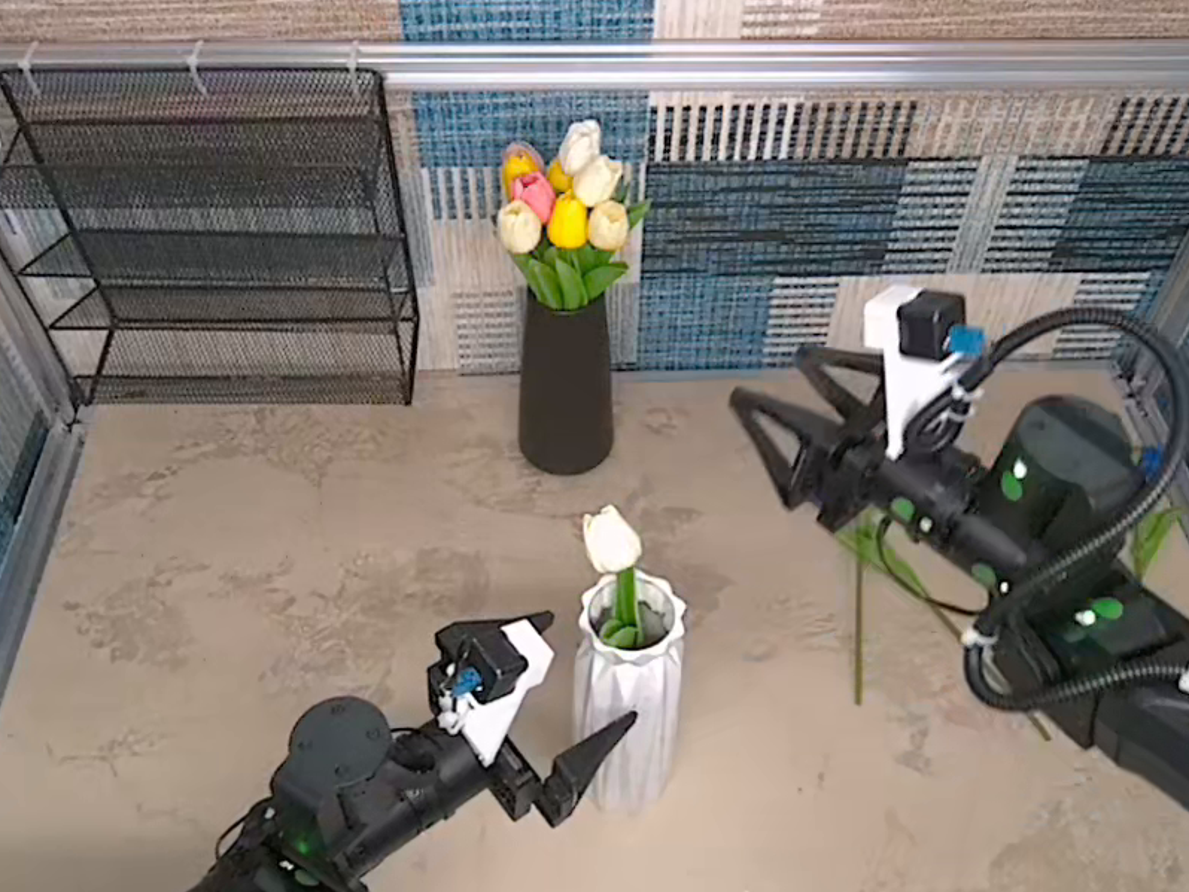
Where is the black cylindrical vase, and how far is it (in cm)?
(566, 361), 108.0 cm
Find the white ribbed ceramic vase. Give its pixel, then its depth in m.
(641, 684), 0.770 m
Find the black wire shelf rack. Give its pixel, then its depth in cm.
(286, 273), 117.2 cm
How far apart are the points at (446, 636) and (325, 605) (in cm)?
34.3
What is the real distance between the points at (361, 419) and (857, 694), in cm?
57.5
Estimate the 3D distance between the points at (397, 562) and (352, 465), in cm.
14.1
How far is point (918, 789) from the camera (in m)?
0.941
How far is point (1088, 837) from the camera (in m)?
0.916
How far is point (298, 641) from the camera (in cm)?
102.7
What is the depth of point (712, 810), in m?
0.921
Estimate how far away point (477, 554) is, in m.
1.094
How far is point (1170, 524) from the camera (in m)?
1.111
